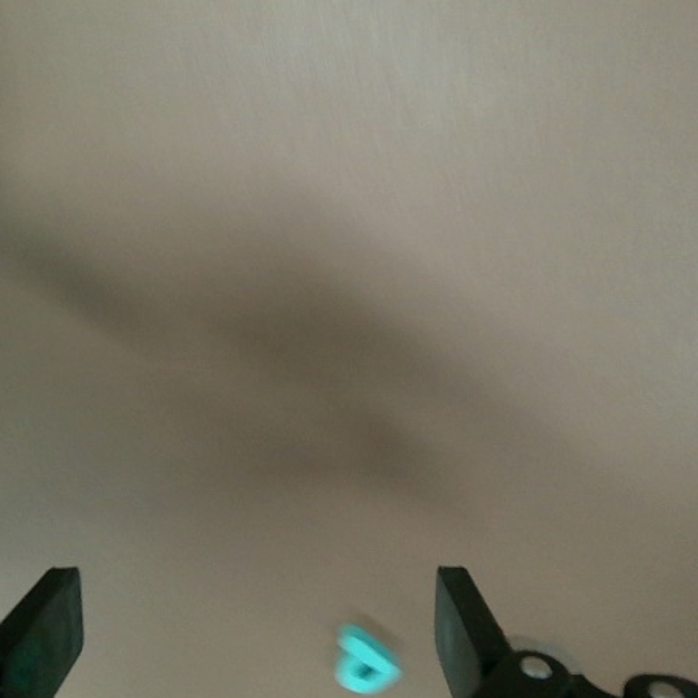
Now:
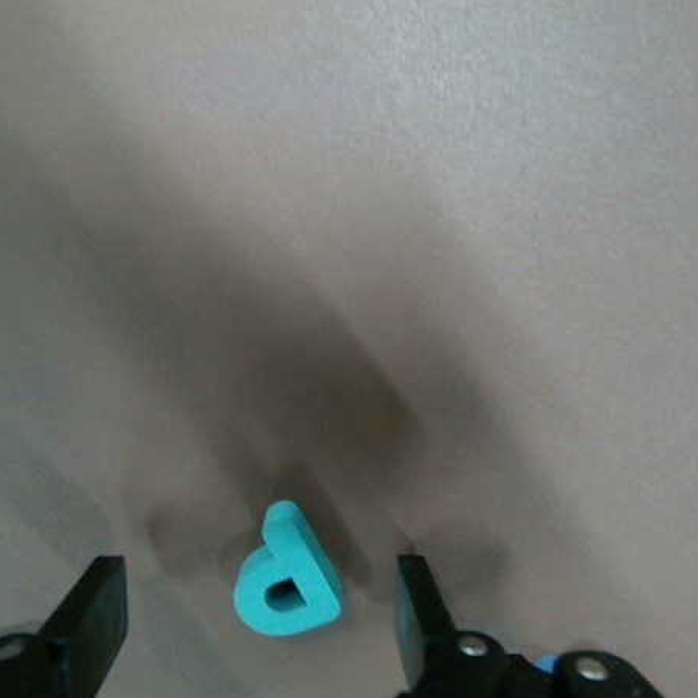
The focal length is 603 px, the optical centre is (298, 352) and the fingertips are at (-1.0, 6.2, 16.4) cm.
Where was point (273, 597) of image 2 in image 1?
[358, 673]
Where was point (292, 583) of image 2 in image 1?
[367, 665]
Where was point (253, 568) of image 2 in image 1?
[341, 661]
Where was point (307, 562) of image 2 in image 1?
[370, 653]
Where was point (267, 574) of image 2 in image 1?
[350, 663]
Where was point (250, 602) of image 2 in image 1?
[344, 677]
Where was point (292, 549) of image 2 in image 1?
[359, 649]
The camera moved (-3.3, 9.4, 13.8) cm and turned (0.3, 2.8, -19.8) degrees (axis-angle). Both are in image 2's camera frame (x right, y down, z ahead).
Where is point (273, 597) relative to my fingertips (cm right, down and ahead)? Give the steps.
Same point in image 1: (358, 673)
Lens distortion: small
With the camera's turn undone = (358, 673) rotated by (-0.3, -2.8, 19.8) degrees = (216, 674)
Disparity in y = 674 - 597 = 77 px
Pixels from centre = 674 - 352 = 322 px
Depth = (focal length * move down - pixels from centre * move ahead) / disparity = (603 * 9.4 - 322 * 13.8) / 77 = (5668.2 - 4443.6) / 77 = 1224.6 / 77 = 15.9 cm
Right of the camera = (x - centre x) * depth / focal length = (273 - 298) * 15.9 / 603 = -0.7 cm
Down from the camera = (y - centre y) * depth / focal length = (597 - 352) * 15.9 / 603 = 6.5 cm
Offset = (right, down, depth) - fingertips = (-0.7, 6.5, 15.9) - (-1.0, 6.2, 16.4) = (0.3, 0.3, -0.5) cm
Between the fingers? yes
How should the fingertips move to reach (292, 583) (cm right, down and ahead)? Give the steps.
Same point in image 1: (367, 665)
Lens distortion: small
With the camera's turn undone = (367, 665) rotated by (-0.3, -2.8, 19.8) degrees = (227, 669)
Disparity in y = 669 - 583 = 86 px
Pixels from centre = 669 - 352 = 317 px
Depth = (focal length * move down - pixels from centre * move ahead) / disparity = (603 * 9.4 - 317 * 13.8) / 86 = (5668.2 - 4374.6) / 86 = 1293.6 / 86 = 15.0 cm
Right of the camera = (x - centre x) * depth / focal length = (292 - 298) * 15.0 / 603 = -0.1 cm
Down from the camera = (y - centre y) * depth / focal length = (583 - 352) * 15.0 / 603 = 5.7 cm
Offset = (right, down, depth) - fingertips = (-0.1, 5.7, 15.0) - (-1.0, 6.2, 16.4) = (0.9, -0.5, -1.4) cm
Between the fingers? yes
